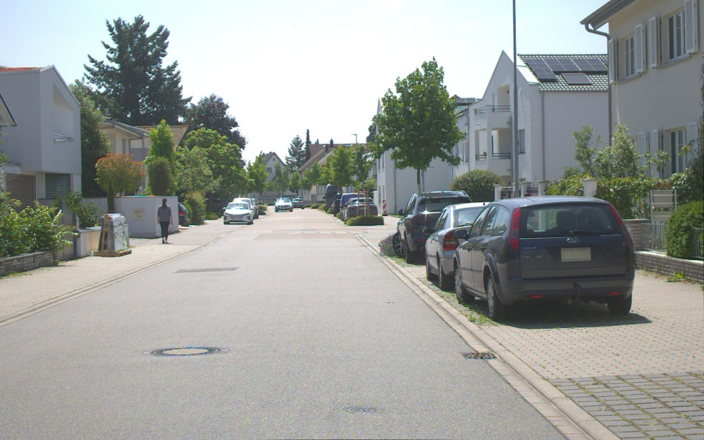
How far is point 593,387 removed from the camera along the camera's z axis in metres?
10.5

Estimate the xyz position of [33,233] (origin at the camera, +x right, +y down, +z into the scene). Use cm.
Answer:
(-764, 44, 3036)

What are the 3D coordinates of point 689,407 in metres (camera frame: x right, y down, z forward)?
(2.50, 1.40, 9.23)

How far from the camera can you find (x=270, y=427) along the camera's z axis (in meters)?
8.68

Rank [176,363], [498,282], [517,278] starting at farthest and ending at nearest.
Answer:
1. [498,282]
2. [517,278]
3. [176,363]

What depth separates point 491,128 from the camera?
77062 millimetres

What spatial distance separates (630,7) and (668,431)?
87.5 feet

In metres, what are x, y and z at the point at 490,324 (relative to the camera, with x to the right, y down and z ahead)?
(1.77, 1.37, 15.80)

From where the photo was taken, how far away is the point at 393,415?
9.23 metres

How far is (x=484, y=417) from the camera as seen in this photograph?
9.34m

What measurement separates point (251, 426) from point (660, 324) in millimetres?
7874

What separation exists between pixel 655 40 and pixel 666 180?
3.79 meters

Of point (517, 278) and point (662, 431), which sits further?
point (517, 278)

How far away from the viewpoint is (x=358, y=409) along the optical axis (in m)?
9.50

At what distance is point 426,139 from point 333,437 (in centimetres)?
2703

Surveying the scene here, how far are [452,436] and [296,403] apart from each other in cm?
159

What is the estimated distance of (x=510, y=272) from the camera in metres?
14.7

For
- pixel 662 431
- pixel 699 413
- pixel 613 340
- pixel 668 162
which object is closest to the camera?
pixel 662 431

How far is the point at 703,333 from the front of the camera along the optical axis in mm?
14147

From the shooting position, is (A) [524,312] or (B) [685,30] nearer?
(A) [524,312]

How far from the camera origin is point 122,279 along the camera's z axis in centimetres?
2706

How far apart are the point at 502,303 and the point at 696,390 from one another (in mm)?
5198
